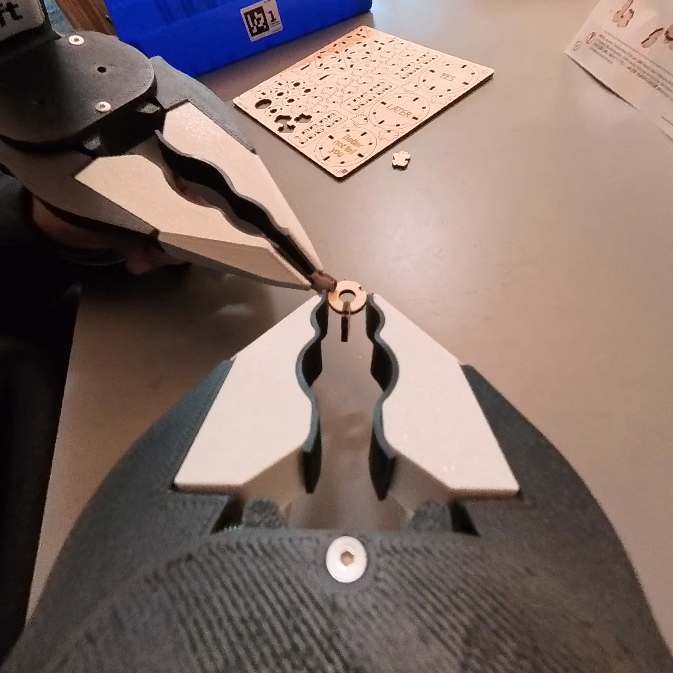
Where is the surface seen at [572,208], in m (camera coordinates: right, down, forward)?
(0.155, -0.085, 0.213)

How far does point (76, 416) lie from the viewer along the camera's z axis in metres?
0.217

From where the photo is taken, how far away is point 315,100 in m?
0.322

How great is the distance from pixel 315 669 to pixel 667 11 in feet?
1.296

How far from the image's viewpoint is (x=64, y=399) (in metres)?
0.224

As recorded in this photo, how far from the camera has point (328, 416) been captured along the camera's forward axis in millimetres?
185

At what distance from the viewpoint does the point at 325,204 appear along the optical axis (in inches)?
10.22

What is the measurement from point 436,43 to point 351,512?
1.419ft

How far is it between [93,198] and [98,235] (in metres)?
0.092

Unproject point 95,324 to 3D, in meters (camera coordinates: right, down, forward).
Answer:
(-0.172, -0.009, 0.249)

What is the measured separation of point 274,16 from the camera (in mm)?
369

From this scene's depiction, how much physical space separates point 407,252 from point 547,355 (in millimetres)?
104

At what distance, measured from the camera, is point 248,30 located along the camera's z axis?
373 millimetres

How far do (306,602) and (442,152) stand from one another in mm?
294

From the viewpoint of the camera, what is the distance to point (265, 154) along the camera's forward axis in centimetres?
30.3

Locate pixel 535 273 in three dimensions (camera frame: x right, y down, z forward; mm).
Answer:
(121, -39, 198)

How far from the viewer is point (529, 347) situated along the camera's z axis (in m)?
0.179

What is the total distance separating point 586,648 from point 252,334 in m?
0.200
